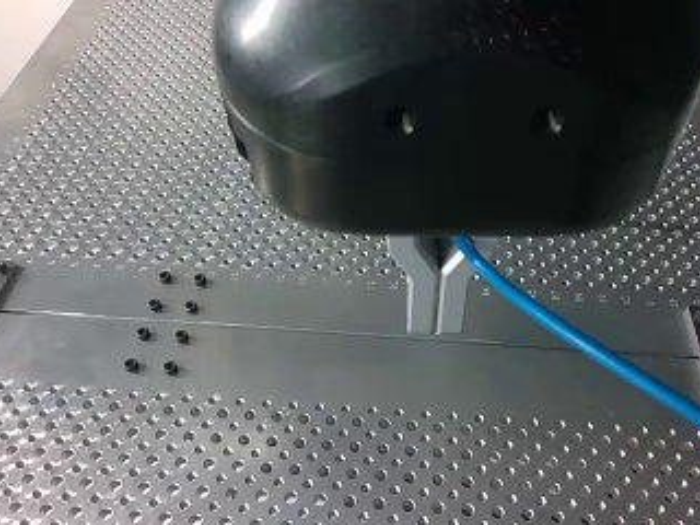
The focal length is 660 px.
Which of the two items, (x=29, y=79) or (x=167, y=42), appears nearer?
(x=29, y=79)

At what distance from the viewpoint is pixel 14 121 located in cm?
74.1

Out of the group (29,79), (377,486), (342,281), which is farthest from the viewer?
(29,79)

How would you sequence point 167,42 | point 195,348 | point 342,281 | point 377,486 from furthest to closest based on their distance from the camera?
1. point 167,42
2. point 342,281
3. point 195,348
4. point 377,486

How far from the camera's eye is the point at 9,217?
0.640m

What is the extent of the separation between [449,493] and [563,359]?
14.8 cm

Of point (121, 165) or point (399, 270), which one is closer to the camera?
point (399, 270)

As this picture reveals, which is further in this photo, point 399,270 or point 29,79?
point 29,79

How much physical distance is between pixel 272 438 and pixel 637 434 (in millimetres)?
267

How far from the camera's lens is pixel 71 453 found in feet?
1.576

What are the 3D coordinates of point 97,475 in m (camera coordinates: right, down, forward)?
(-0.173, 0.147, 0.465)

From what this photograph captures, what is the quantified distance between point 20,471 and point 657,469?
443mm

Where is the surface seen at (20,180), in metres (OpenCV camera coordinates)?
(-0.321, -0.080, 0.675)

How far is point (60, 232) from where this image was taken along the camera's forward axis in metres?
0.626

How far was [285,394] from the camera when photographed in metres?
0.504

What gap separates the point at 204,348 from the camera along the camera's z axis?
1.753 ft

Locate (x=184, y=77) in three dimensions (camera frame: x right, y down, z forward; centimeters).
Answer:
(-19.1, -21.5, 79.5)

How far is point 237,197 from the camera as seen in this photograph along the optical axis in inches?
25.75

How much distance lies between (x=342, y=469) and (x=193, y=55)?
1.861ft

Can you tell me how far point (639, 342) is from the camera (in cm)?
52.9

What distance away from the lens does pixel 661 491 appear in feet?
1.458

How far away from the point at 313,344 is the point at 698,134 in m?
0.490

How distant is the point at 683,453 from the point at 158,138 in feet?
1.884
